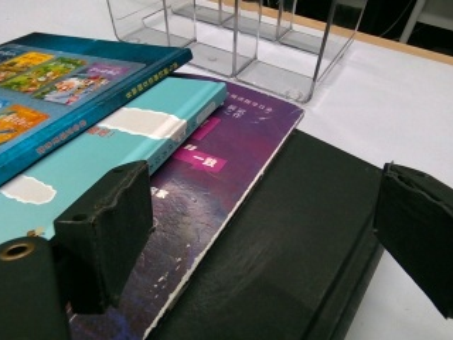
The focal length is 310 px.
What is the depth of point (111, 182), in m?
0.082
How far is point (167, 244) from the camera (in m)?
0.132
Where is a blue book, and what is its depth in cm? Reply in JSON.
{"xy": [143, 132], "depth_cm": 16.2}
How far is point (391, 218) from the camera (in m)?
0.087
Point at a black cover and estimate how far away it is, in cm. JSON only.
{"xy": [282, 275], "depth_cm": 13.3}
